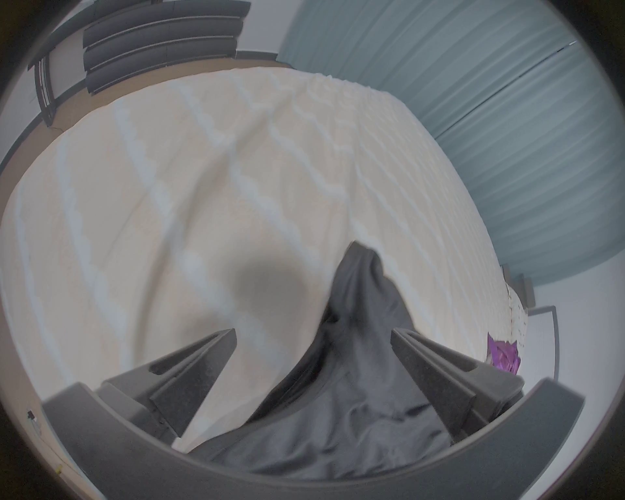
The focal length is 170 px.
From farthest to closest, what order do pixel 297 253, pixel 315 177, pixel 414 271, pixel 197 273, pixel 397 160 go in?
pixel 397 160, pixel 414 271, pixel 315 177, pixel 297 253, pixel 197 273

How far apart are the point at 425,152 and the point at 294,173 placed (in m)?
0.564

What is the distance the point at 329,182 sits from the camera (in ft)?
0.574

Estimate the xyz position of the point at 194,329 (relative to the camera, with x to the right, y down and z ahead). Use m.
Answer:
(-0.075, 0.051, 0.089)

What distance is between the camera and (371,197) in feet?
0.675

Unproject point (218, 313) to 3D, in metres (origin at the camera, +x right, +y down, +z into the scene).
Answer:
(-0.061, 0.042, 0.099)

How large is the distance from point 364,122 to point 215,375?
41.9 centimetres

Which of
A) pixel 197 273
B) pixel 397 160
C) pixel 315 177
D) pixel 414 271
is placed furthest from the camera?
pixel 397 160

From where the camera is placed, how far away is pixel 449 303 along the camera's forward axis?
23.6 cm

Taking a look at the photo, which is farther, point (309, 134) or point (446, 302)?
point (446, 302)

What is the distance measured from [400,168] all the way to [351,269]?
0.268m

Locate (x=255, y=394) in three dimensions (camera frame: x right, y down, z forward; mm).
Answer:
(-39, 100, 91)

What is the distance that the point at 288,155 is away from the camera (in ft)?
0.533

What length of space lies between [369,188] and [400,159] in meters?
0.179

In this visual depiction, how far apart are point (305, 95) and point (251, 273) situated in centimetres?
29.7

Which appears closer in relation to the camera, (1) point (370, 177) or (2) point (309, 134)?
(2) point (309, 134)

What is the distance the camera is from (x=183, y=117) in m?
0.118

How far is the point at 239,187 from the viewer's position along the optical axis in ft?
0.424

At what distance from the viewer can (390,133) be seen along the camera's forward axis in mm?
343

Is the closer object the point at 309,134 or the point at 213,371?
the point at 213,371

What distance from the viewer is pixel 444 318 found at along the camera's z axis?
0.712 ft

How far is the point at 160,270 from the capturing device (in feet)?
0.285

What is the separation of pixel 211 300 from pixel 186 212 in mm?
66
